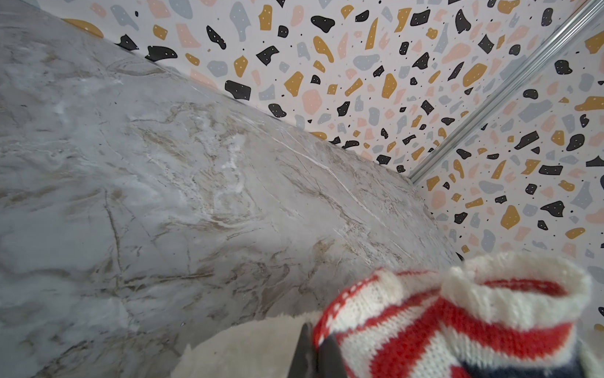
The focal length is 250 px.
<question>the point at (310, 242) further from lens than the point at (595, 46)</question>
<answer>No.</answer>
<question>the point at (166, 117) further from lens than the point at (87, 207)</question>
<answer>Yes.</answer>
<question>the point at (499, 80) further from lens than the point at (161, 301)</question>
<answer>Yes.</answer>
